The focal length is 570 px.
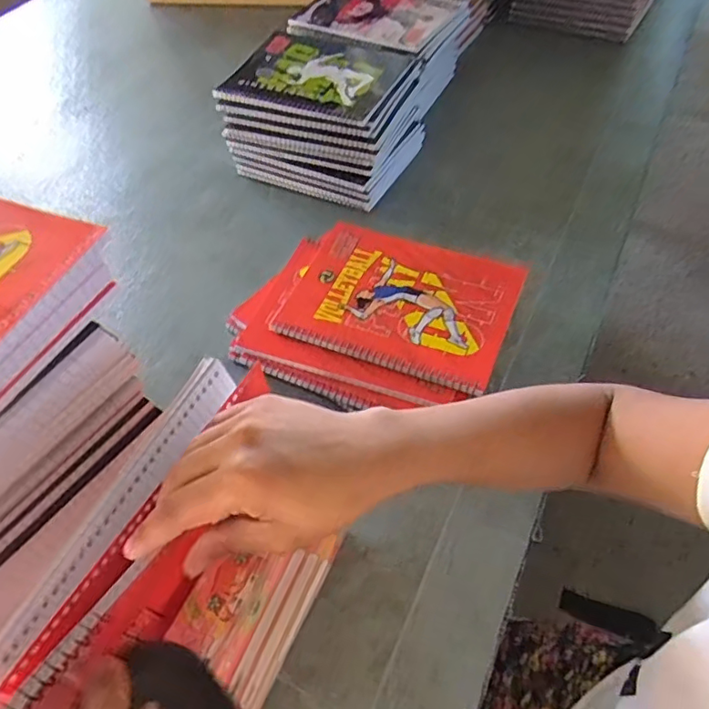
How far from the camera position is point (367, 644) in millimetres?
415

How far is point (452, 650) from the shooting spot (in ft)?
1.348

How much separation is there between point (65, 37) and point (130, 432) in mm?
1253

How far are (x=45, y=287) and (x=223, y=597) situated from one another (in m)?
0.193

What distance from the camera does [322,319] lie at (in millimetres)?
512

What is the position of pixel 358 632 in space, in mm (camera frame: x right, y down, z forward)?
(3, 205, 418)

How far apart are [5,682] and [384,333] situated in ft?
1.132

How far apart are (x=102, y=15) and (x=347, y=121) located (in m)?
0.915

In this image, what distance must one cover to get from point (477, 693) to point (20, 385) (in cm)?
35.3

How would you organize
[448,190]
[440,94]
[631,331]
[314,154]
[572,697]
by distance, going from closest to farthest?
[572,697] → [314,154] → [448,190] → [440,94] → [631,331]

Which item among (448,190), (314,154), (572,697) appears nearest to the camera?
(572,697)

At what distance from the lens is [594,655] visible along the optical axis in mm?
498

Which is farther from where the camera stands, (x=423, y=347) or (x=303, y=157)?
(x=303, y=157)

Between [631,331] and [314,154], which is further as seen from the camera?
[631,331]

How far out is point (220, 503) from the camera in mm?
252

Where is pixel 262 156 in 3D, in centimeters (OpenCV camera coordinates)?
(-11.2, -24.2, 69.4)

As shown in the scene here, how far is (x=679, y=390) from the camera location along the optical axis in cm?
199.8

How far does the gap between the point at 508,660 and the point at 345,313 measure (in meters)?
0.379

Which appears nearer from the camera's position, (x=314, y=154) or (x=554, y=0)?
(x=314, y=154)

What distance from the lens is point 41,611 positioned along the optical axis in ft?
0.880

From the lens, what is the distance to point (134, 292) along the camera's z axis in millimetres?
668

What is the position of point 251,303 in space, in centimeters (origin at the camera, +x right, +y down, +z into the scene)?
(-10.3, -5.0, 56.4)

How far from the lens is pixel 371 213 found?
0.688m
